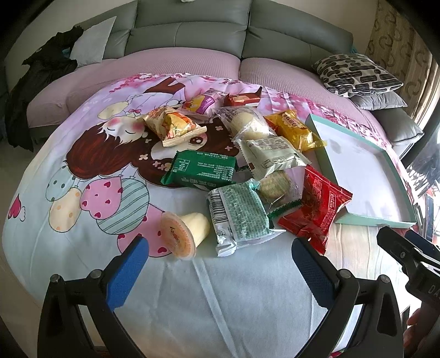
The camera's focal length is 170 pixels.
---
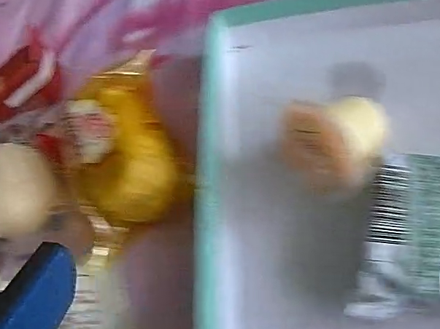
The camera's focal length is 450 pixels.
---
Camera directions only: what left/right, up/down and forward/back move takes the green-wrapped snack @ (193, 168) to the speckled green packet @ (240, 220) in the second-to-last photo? 4.8 cm right; 5.1 cm down; 3.1 cm back
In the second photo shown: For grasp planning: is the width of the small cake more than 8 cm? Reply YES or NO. NO
